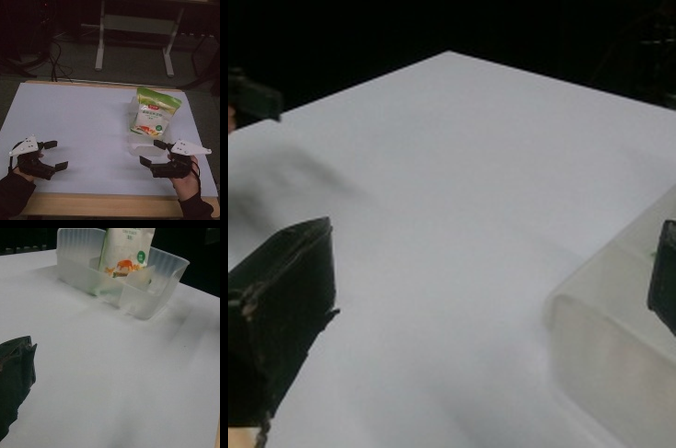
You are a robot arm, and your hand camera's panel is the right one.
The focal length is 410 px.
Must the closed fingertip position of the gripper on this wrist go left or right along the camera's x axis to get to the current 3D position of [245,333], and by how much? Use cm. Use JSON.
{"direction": "left", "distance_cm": 4.0}

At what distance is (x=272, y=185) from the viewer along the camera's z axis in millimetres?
432

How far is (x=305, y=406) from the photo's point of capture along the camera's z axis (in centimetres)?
23.5

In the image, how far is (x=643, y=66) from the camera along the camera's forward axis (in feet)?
5.508

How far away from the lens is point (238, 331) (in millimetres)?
62

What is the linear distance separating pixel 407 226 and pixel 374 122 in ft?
0.753

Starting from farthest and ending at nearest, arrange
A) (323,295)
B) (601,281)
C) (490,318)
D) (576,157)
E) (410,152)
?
(410,152) → (576,157) → (490,318) → (601,281) → (323,295)

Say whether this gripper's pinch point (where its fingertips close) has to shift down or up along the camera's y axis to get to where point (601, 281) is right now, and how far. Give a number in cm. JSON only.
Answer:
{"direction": "down", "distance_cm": 2.4}

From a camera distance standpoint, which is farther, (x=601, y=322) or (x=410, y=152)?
(x=410, y=152)

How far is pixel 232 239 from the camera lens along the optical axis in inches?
14.42

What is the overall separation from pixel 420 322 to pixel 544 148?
244 millimetres

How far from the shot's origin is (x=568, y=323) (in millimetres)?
170

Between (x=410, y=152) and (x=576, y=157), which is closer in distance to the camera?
(x=576, y=157)

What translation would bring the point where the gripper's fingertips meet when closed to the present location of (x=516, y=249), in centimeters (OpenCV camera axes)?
(4.2, 1.1, 20.4)

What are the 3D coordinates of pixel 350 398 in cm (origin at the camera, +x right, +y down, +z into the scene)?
(-5.9, 10.2, 23.6)

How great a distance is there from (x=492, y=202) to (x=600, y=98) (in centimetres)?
25.0

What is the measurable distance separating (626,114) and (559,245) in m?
0.240

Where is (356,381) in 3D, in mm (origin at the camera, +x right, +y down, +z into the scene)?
(-58, 95, 244)

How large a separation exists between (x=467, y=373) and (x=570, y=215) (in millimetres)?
165

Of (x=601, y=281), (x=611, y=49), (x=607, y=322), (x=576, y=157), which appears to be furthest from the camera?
(x=611, y=49)

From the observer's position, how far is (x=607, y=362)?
0.536 feet

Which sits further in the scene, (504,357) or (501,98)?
(501,98)

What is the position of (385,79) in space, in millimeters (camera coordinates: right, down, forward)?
(-105, -230, 645)

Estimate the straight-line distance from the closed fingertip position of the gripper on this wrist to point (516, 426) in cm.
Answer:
14.3

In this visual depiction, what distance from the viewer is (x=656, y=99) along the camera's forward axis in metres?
1.863

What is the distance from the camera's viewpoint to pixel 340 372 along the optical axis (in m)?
0.250

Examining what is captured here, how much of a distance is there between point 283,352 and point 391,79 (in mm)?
626
